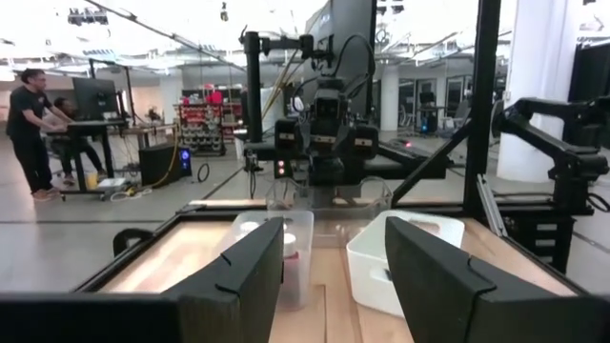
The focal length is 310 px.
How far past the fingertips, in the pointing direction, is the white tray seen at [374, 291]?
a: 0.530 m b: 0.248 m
b
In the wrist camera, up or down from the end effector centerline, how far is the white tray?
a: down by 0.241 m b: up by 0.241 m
a
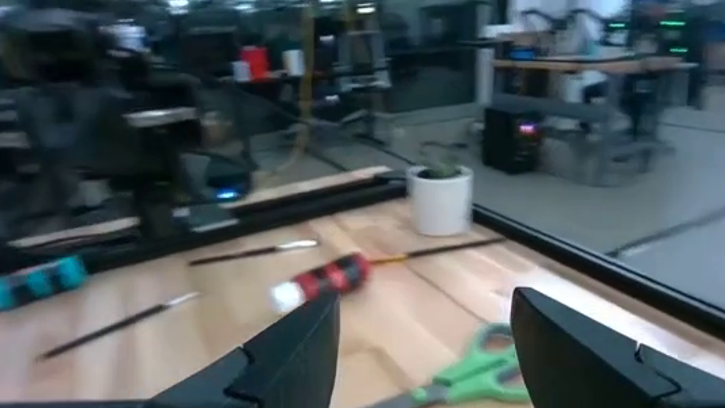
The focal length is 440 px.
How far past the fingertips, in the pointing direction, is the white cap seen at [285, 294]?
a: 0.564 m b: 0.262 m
b
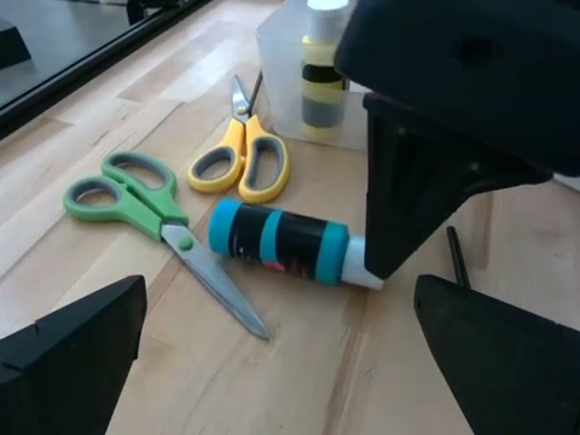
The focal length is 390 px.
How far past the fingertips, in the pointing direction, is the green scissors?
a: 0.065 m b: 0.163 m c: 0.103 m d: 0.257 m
b
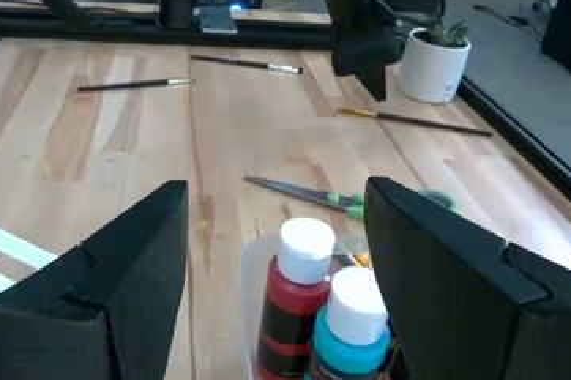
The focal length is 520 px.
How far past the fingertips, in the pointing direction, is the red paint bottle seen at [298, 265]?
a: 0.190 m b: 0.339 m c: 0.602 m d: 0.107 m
d
